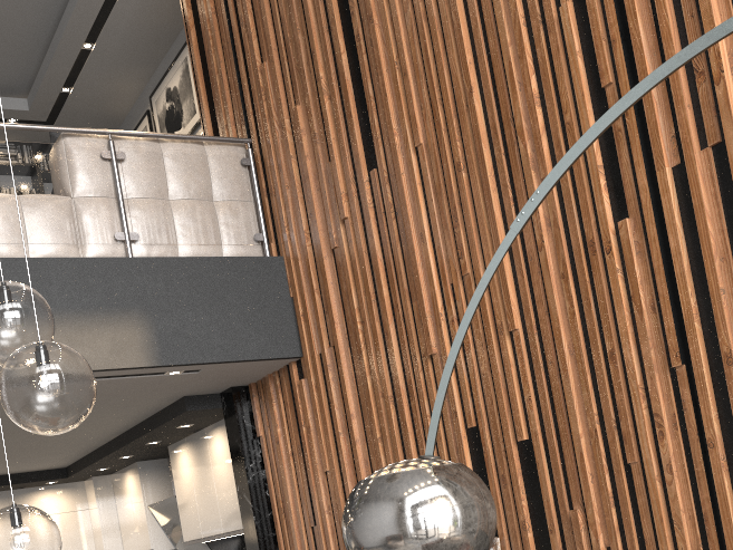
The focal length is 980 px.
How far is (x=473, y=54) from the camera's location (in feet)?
14.4

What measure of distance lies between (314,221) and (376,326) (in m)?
0.81

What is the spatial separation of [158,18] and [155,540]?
169 inches

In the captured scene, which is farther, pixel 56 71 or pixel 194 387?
pixel 56 71

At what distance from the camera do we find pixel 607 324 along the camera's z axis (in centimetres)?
367

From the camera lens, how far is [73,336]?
5107mm

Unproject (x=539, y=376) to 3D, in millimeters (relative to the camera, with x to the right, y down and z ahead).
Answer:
(707, 408, 3995)

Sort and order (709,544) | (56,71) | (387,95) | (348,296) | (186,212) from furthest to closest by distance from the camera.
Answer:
(56,71) > (186,212) > (348,296) > (387,95) > (709,544)

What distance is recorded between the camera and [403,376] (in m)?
4.87

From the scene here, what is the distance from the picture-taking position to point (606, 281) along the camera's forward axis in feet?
12.2

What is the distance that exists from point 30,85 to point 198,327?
4671 millimetres

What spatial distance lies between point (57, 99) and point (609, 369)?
267 inches

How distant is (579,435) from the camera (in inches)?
148

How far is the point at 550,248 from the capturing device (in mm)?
3960

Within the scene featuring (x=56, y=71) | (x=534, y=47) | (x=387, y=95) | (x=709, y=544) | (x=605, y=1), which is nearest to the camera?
(x=709, y=544)

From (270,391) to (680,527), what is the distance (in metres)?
3.24

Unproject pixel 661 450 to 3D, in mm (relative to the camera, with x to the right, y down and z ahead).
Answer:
(1050, 612, 3424)

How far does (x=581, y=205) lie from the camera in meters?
3.80

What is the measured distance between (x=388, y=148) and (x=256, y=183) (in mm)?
1341

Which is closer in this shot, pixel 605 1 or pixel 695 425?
pixel 695 425

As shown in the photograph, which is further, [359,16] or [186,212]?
[186,212]

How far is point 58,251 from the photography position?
17.5ft

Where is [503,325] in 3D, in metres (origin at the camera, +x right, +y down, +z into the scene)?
(0.58, 0.21, 4.18)
